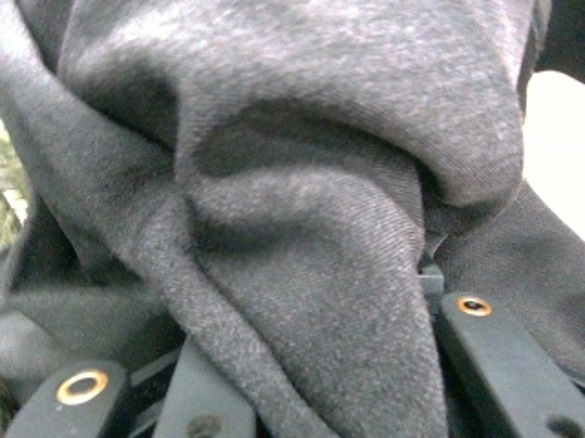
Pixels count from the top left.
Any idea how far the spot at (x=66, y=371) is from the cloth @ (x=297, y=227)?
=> 4.5cm
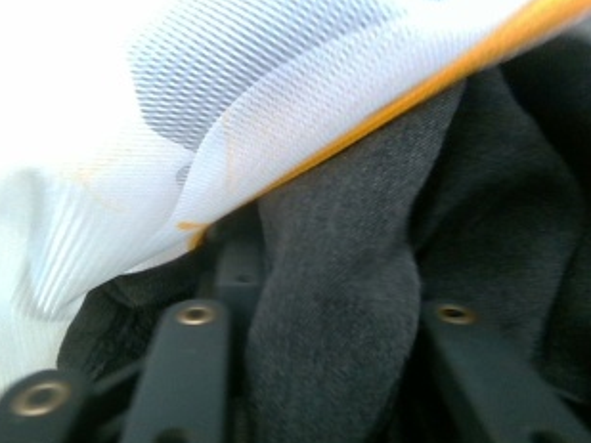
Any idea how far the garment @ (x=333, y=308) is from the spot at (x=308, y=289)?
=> 0.5cm
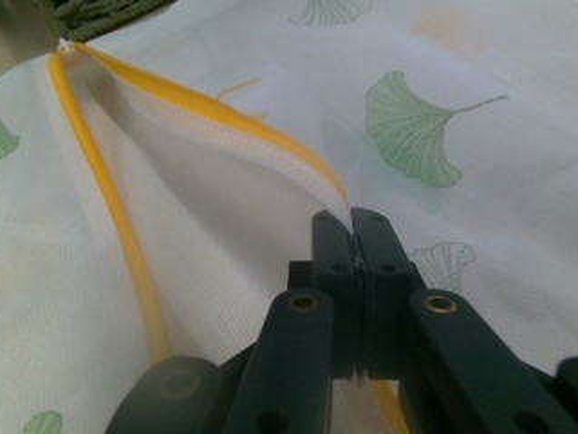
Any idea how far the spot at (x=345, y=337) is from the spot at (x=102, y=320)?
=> 8.1cm
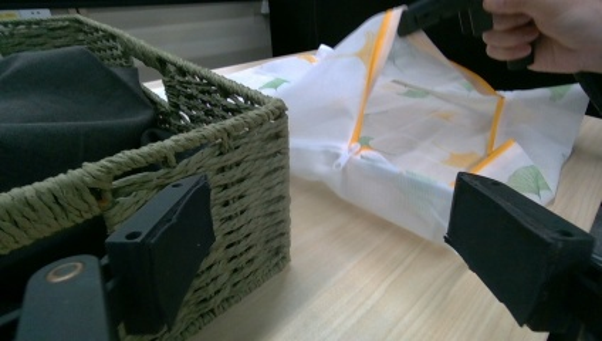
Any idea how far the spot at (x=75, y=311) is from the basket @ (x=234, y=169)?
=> 10.0cm
